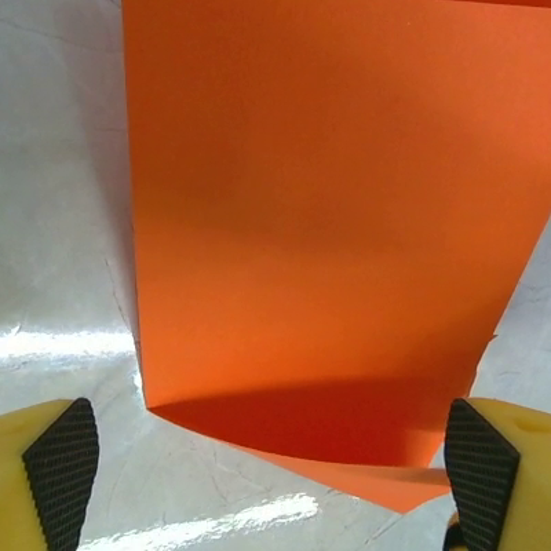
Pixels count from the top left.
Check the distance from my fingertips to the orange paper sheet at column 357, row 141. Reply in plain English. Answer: Measured at the fingertips, my distance to the orange paper sheet is 6.3 centimetres.
